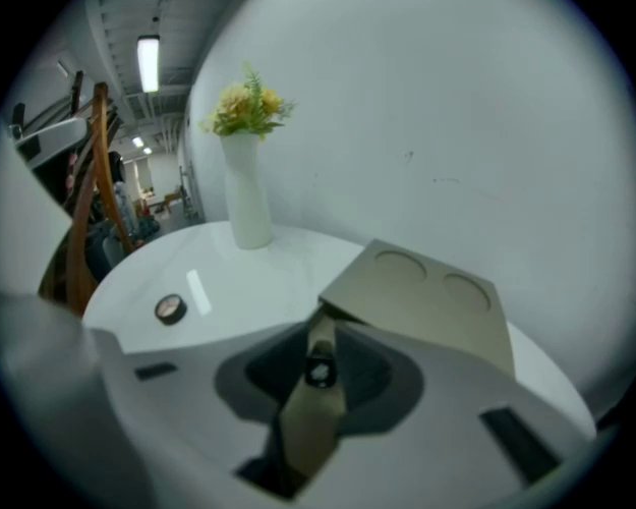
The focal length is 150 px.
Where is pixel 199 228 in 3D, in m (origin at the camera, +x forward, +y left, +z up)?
(0.435, 0.395, 0.084)

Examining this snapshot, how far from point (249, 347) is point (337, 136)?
0.393 meters

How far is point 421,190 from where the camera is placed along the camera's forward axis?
0.228 metres

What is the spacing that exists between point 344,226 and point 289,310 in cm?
26.1

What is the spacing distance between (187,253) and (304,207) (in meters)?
0.352

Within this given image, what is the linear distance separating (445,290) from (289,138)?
526 mm

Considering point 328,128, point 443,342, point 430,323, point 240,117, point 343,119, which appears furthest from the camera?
point 328,128

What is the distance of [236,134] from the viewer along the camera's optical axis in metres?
0.205

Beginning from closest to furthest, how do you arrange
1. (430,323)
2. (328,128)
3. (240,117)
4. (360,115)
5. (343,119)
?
(430,323) < (240,117) < (360,115) < (343,119) < (328,128)

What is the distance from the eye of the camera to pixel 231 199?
0.281m

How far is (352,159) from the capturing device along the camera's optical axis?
11.56 inches

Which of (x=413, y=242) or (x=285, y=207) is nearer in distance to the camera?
(x=413, y=242)

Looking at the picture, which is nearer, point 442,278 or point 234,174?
point 442,278

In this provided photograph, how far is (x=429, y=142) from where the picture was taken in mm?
182

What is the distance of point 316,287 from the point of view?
0.802 ft

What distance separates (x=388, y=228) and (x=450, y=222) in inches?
4.82

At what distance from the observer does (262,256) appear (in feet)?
1.036

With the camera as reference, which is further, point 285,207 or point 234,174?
point 285,207

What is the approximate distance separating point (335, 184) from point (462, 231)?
0.289m

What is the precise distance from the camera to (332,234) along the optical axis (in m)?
0.431

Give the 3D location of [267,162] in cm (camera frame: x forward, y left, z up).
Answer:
(51.3, 19.6, 35.0)

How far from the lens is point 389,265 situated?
8.61 inches

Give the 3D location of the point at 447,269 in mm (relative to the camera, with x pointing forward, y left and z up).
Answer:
(206, -212, -26)
